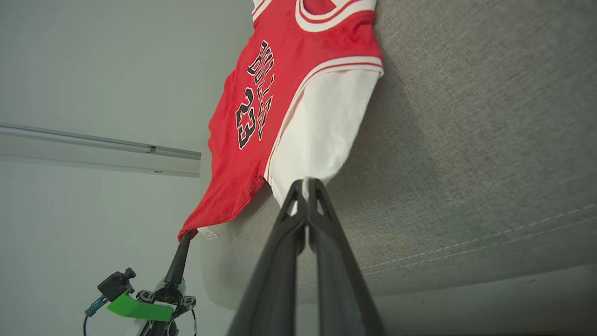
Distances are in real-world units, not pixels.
Measured point to point, the spot at pixel <532, 209> and the spot at pixel <430, 26> are 130 mm apart.
In this photo, of the spot at pixel <475, 100> and the spot at pixel <416, 148>, the more distant one is the spot at pixel <416, 148>.
distance from the spot at pixel <416, 148> to the spot at pixel <263, 190> is roughly 209 mm
Between the spot at pixel <430, 26> and the spot at pixel <374, 258>, the nearer to the camera turns out to be the spot at pixel <430, 26>.
